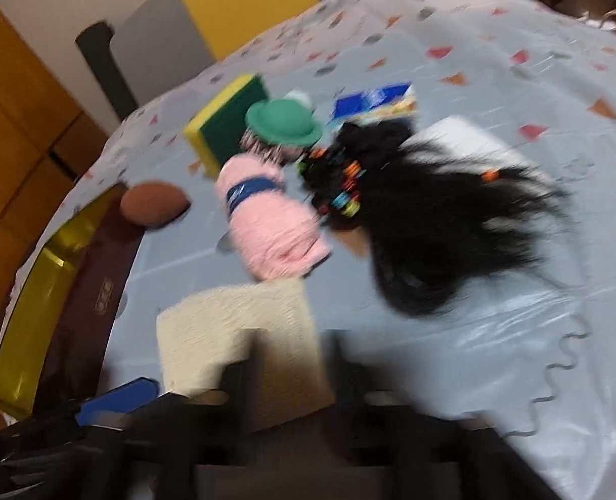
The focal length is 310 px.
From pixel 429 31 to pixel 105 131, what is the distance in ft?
5.463

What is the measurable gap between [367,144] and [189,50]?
0.974 metres

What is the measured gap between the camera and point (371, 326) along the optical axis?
155 mm

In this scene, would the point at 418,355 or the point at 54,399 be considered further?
the point at 54,399

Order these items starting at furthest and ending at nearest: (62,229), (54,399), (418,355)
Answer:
(62,229) > (54,399) > (418,355)

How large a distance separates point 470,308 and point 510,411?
5.6 cm

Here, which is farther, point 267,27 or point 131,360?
point 267,27

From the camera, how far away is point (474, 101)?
0.744 feet

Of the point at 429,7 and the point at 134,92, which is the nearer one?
the point at 429,7

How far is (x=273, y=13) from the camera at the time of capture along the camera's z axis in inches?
28.97

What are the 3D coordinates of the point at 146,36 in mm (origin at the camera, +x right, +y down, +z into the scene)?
(-551, -756, 788)

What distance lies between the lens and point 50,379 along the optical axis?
163mm

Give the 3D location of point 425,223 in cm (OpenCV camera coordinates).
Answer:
(5.8, -1.3, 14.5)

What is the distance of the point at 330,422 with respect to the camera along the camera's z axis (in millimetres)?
132

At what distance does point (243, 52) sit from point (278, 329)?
35.61 inches

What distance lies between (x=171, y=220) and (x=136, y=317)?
0.111 m

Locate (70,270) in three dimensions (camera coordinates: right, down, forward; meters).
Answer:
(-0.378, 0.031, 0.390)

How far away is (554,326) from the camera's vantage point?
11.1 cm

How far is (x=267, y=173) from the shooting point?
0.776 feet

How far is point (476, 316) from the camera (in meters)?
0.134

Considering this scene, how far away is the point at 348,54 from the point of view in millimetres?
390

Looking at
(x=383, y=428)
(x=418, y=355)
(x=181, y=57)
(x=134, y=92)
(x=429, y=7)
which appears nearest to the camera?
(x=383, y=428)

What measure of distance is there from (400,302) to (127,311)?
0.752 ft
